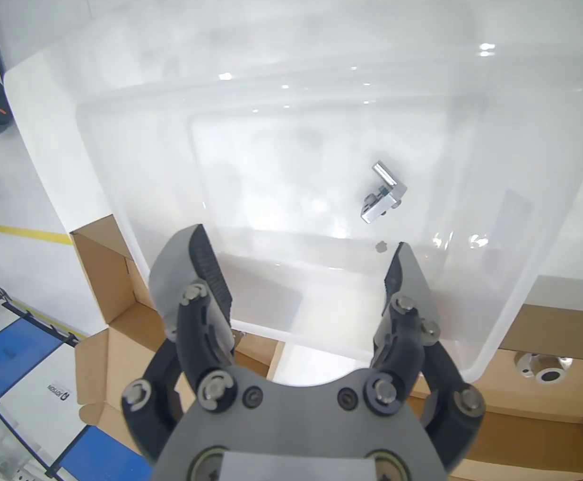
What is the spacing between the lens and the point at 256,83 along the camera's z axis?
0.628 feet

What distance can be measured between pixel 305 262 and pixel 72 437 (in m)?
2.587

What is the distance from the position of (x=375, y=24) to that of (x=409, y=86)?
49 millimetres

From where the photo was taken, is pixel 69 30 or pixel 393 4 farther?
pixel 69 30

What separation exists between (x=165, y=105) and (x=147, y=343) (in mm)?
393

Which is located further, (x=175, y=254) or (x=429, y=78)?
(x=429, y=78)

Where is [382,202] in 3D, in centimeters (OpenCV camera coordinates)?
(8.0, -3.3, 19.7)

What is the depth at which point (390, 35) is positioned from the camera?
15.1cm

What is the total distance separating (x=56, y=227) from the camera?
123.4 centimetres

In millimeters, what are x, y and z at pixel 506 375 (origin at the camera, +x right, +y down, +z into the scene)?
(267, 168, 257)

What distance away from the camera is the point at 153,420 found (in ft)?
0.208

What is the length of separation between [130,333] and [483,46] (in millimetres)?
590

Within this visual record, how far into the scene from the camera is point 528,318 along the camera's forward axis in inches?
7.47

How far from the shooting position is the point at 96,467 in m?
1.343

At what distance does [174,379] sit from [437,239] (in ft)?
0.744

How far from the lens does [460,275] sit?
8.16 inches

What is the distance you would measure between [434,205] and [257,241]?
0.606ft

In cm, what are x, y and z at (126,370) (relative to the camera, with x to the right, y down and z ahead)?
(-32.9, 25.8, 42.6)

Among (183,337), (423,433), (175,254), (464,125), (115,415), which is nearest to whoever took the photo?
(423,433)

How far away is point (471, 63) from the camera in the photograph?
5.69 inches

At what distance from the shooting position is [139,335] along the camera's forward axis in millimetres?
406

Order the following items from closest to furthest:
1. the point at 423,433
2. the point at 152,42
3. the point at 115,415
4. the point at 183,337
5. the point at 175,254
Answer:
the point at 423,433 < the point at 183,337 < the point at 175,254 < the point at 152,42 < the point at 115,415

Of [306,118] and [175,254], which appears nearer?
[175,254]
